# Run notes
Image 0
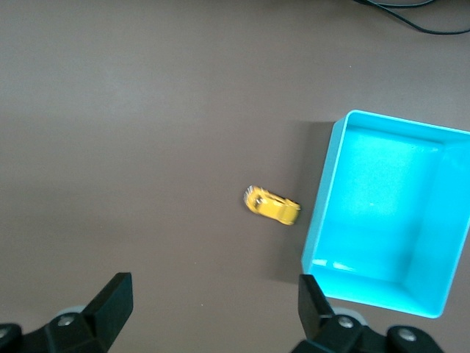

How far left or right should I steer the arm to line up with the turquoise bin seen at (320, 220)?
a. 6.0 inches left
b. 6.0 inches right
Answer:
b.
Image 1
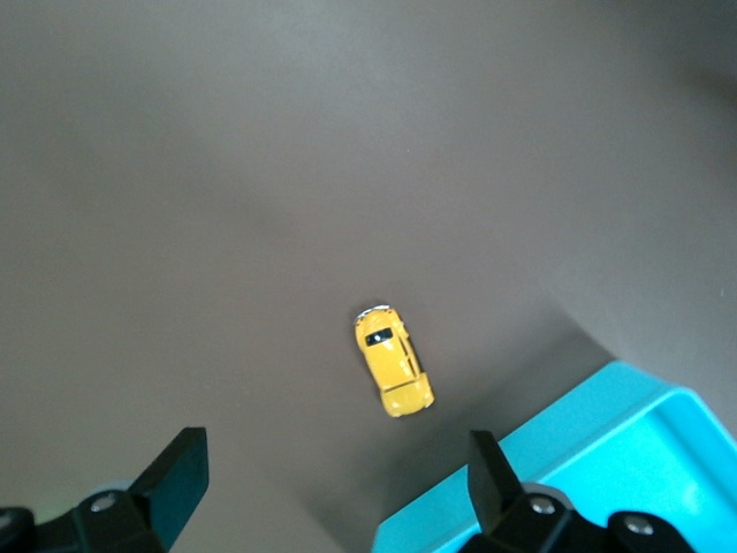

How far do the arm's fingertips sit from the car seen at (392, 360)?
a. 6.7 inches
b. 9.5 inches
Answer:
b.
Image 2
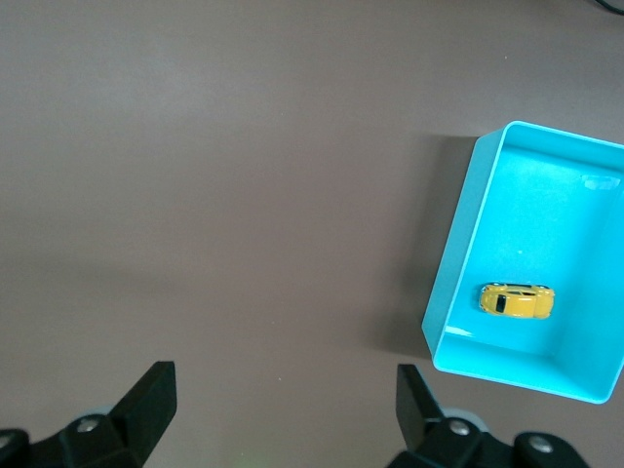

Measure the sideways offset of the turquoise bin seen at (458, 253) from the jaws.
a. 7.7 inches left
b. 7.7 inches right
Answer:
b.
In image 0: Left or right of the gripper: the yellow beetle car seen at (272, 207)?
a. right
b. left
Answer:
a.
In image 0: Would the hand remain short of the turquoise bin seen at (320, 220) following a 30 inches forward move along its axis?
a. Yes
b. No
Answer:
b.
